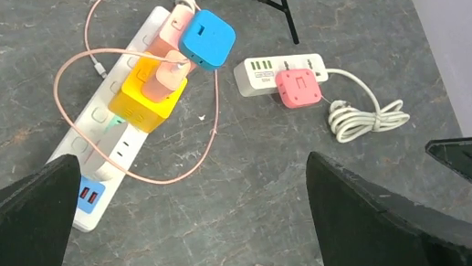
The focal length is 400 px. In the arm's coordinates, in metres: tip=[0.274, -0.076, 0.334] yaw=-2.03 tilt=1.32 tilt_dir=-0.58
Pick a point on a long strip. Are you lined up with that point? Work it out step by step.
Long strip: at (105, 122)
Spot straight below the gripper: (67, 241)
Gap right in the image ≈ 0.022 m
Gap up in the image ≈ 0.128 m
Image right, in the arm's axes = (cos(yaw), sin(yaw)) = (cos(-2.03), sin(-2.03)) = (-0.443, -0.896)
Image up, in the arm's axes = (-sin(yaw), cos(yaw)) = (0.896, -0.443)
Move = gap right × image right + gap up × image up = 0.022 × (-0.443, -0.896) + 0.128 × (0.896, -0.443) = (0.105, -0.076) m
Goal = tip + move = (0.274, -0.076) + (0.105, -0.076) = (0.379, -0.152) m
Length of the move = √(0.105² + (-0.076)²) = 0.130 m
Lined up (within 0.02 m)? 0.130 ≥ 0.02, so no
